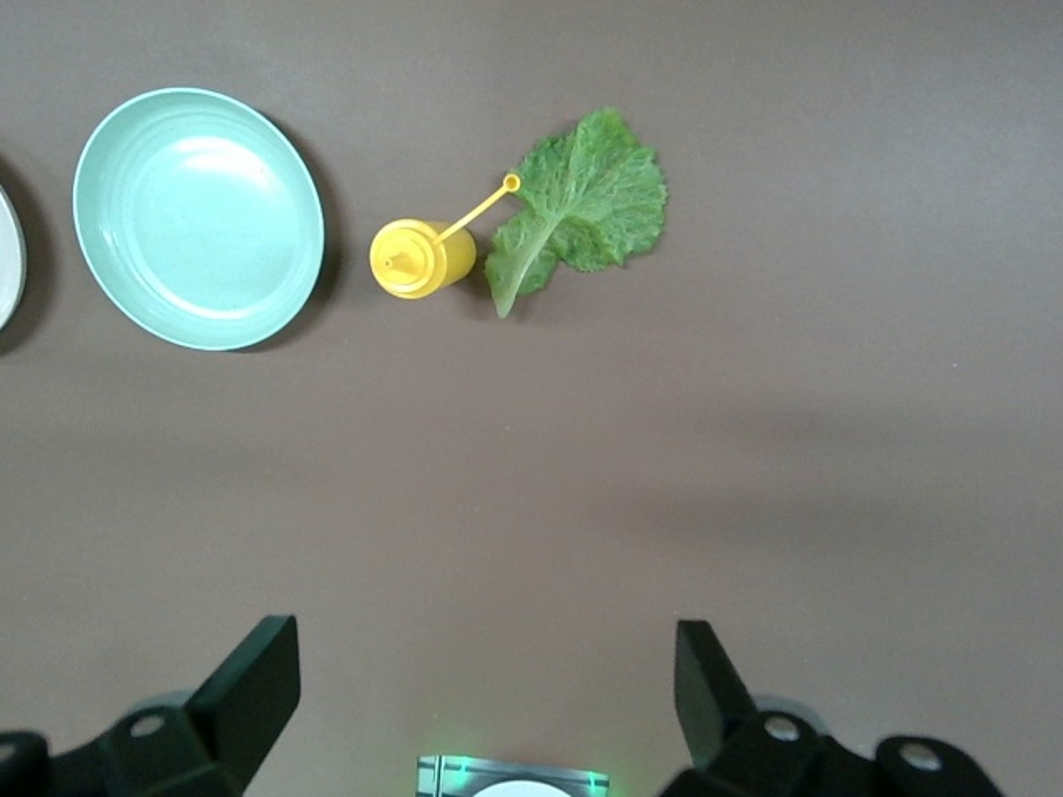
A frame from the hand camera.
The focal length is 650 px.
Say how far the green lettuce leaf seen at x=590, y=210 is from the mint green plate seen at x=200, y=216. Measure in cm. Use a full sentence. The estimated distance from the mint green plate seen at x=200, y=216 to the green lettuce leaf seen at x=590, y=210 is 31.6 centimetres.
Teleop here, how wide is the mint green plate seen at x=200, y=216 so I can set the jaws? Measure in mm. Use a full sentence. To fit around the mint green plate seen at x=200, y=216, the fingers should spread 199 millimetres.
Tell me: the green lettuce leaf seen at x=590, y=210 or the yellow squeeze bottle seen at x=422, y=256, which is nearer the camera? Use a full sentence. Between the green lettuce leaf seen at x=590, y=210 and the yellow squeeze bottle seen at x=422, y=256, the lens is nearest to the yellow squeeze bottle.
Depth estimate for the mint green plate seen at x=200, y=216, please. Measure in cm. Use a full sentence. The camera is separated from the mint green plate seen at x=200, y=216 by 52.0 centimetres.
